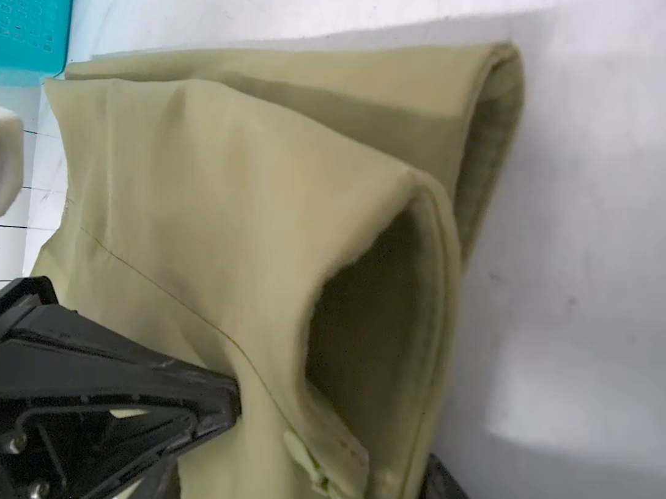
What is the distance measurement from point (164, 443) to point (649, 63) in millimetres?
159

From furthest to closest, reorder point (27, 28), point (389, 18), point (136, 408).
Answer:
point (27, 28) > point (136, 408) > point (389, 18)

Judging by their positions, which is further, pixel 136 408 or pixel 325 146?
pixel 136 408

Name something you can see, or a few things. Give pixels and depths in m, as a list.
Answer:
- zipper (320, 481): 0.097 m

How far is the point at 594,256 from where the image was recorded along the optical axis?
0.256 feet

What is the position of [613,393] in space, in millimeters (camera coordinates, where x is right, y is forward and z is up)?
(48, 76, -23)

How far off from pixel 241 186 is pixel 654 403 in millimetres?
102

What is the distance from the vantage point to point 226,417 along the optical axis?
0.137 meters

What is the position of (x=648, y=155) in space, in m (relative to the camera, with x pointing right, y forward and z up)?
(0.052, 0.073, 0.015)

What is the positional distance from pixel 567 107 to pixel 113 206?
0.201 meters

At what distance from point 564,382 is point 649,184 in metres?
0.035

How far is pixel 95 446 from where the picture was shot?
149mm

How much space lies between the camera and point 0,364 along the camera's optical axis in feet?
0.396

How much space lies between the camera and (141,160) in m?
0.169

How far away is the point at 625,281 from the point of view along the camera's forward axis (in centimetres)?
7.5

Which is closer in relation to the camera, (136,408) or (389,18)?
(389,18)

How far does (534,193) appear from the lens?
85 mm

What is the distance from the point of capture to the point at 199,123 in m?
0.136
